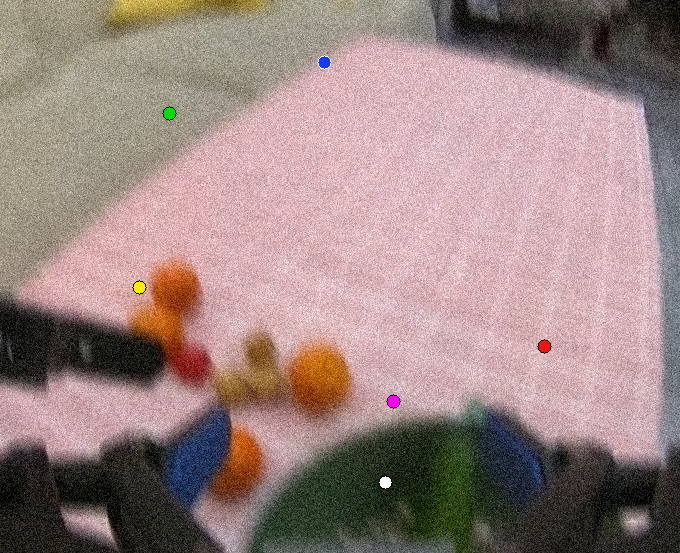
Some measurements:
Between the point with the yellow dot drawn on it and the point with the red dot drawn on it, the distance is 37.0 cm.
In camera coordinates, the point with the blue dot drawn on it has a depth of 91.3 cm.
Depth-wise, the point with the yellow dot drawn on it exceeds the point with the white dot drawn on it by 18.0 cm.
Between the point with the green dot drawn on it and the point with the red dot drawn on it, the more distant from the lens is the point with the green dot drawn on it.
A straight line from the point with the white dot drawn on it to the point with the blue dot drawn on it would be 82.8 cm long.
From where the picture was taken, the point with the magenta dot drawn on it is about 36.7 cm away.
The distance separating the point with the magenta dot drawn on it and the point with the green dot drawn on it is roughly 61.9 cm.
